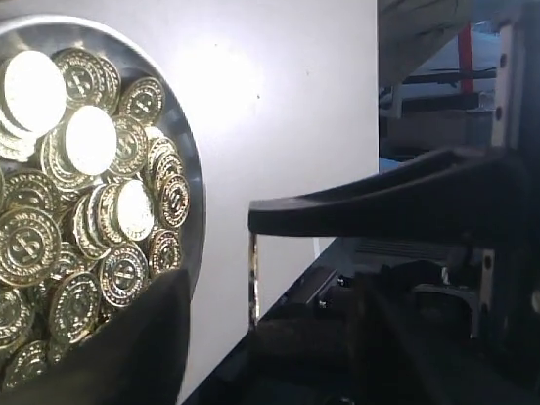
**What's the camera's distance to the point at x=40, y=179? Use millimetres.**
The depth is 221 mm.

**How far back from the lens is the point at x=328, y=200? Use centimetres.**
It's about 14.1 cm away.

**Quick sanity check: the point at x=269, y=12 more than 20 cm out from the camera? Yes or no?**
Yes.

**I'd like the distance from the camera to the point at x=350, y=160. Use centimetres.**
Somewhere near 72.0 cm.

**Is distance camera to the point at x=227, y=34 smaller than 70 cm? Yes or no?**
Yes.

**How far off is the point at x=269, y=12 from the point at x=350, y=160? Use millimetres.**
Around 323 mm, point to point.

